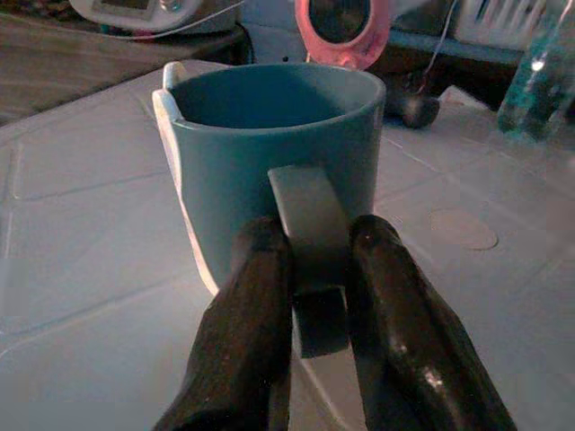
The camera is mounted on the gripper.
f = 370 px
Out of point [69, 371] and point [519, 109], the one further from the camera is point [519, 109].
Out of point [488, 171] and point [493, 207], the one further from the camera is point [488, 171].
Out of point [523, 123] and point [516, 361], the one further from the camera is point [523, 123].
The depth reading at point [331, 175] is 10 cm.
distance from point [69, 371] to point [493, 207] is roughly 27 cm
